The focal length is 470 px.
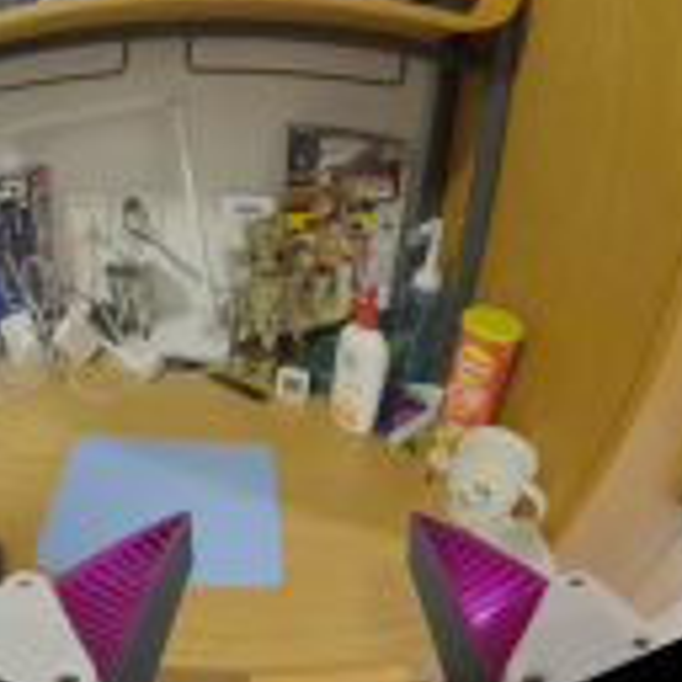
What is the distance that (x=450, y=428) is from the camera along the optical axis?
0.544 meters

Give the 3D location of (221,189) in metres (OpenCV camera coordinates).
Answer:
(-0.196, -0.255, 0.732)

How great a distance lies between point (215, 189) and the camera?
2.397 feet

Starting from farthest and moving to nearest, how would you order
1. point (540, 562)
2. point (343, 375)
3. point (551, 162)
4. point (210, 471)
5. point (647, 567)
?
1. point (647, 567)
2. point (343, 375)
3. point (210, 471)
4. point (551, 162)
5. point (540, 562)

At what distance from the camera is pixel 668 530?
583mm

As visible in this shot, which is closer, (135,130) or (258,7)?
(258,7)

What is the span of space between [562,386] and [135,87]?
29.15 inches

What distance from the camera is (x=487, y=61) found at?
0.509 m

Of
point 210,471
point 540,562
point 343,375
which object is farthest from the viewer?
point 343,375

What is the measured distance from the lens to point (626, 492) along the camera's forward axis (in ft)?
1.396

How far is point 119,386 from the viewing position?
0.649 metres

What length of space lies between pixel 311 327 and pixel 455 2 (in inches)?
22.20

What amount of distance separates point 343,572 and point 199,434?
0.269m

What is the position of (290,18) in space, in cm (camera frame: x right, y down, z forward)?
(-5.3, -40.3, 47.9)

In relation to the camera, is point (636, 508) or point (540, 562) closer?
point (540, 562)

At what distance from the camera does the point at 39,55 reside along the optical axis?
536 mm

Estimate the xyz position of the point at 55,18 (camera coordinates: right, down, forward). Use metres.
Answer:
(-0.315, -0.376, 0.359)

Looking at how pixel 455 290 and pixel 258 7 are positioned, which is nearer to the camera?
pixel 258 7

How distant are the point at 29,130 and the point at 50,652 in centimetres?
84.2

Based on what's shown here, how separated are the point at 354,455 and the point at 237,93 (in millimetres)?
576

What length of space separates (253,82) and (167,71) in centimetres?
14.0

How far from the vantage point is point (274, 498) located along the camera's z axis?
514 mm

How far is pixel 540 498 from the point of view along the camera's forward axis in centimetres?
45.9
